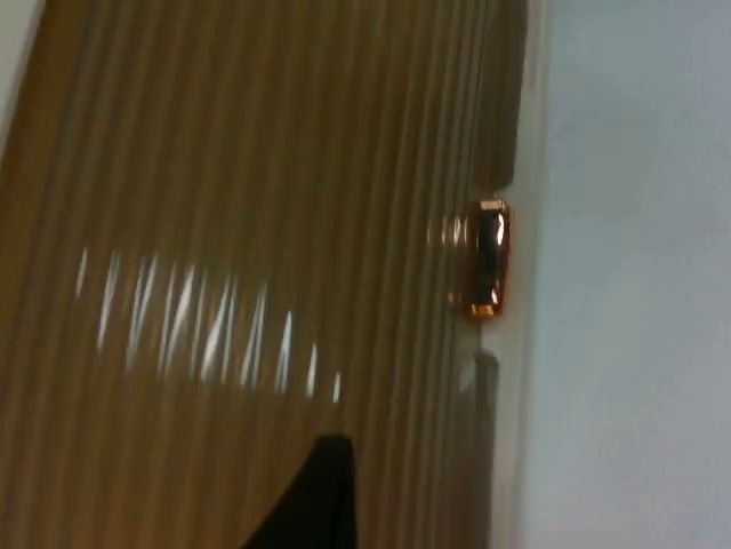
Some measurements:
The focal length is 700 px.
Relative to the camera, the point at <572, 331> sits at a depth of 37.5 centimeters.
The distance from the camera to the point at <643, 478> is 34.4 centimeters.
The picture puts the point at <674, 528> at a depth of 33.3 centimeters.
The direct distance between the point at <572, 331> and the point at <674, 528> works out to 10.6 centimeters.
